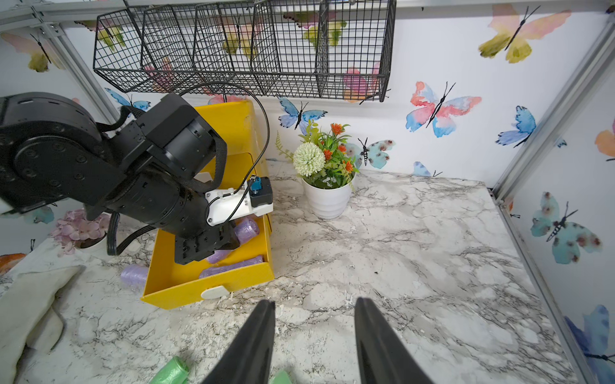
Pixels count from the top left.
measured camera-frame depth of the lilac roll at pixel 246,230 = 32.3 cm
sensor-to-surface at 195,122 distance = 21.3 cm
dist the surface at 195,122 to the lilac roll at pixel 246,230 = 16.2 cm
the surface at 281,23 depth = 44.5 cm
